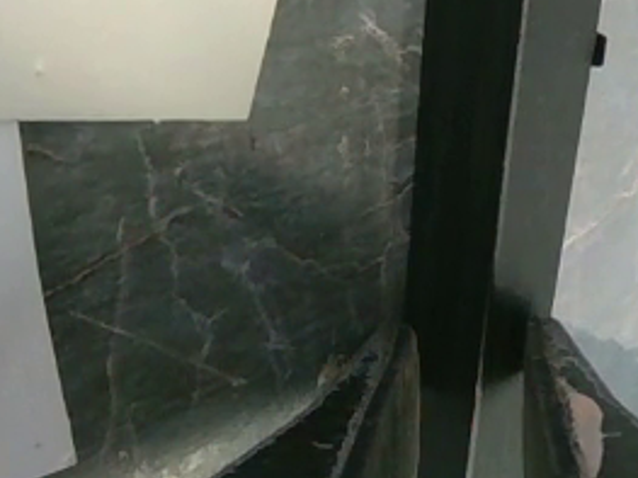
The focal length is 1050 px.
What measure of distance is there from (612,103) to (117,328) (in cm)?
8.8

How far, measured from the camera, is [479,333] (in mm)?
145

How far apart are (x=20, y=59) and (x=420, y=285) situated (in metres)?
0.069

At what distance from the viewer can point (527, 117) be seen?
13.3cm

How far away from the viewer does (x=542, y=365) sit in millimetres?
119

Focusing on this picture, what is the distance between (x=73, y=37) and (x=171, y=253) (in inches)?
1.14

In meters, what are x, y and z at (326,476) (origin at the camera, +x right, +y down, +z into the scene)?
(0.001, 0.020, 0.090)

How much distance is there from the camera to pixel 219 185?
4.58 inches

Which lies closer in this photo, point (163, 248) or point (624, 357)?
point (163, 248)

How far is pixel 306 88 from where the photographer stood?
0.389 ft

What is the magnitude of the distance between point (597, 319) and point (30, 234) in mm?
120

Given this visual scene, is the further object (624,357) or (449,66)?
(624,357)

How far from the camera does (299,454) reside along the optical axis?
0.315ft

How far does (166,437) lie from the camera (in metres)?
0.129

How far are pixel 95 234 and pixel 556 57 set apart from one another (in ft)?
0.207

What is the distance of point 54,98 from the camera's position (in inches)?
3.81

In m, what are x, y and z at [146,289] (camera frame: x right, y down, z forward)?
(-0.018, 0.005, 0.116)

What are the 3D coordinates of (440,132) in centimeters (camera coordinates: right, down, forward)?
(1.6, -1.4, 13.4)

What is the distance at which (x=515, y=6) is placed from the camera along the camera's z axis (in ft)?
0.405
